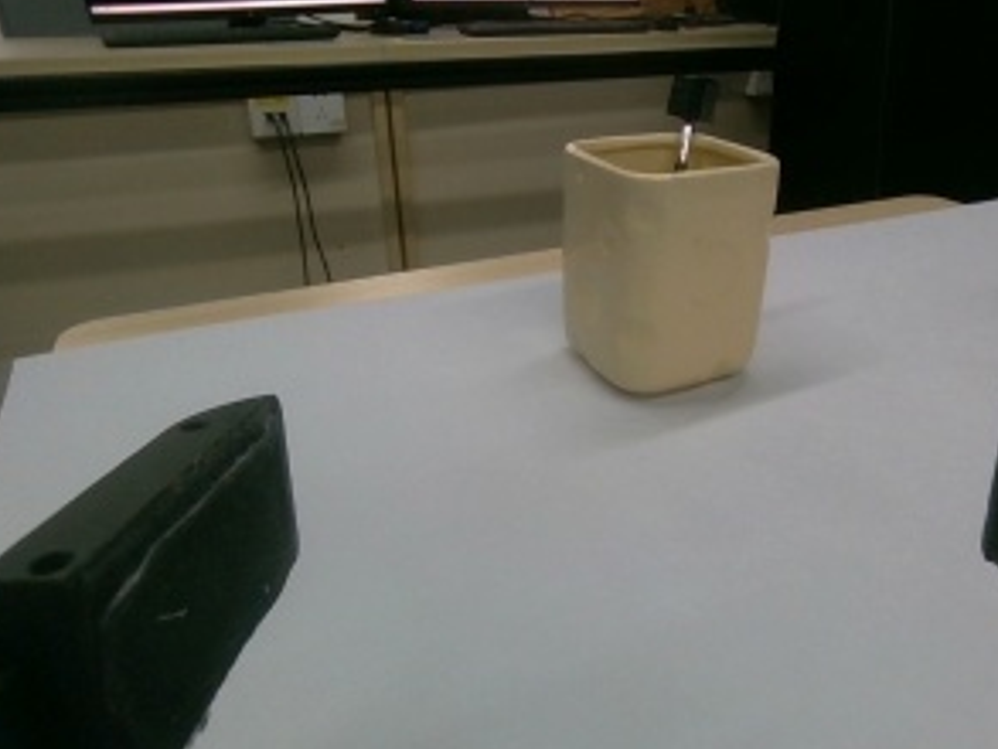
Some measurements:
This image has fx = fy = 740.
**Question:** Any cup in view? Write 1 for yes and 0 for no.
**Answer:** 1

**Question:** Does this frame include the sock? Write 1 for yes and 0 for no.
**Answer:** 0

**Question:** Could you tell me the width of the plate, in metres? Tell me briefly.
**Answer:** I don't see any plate in this image.

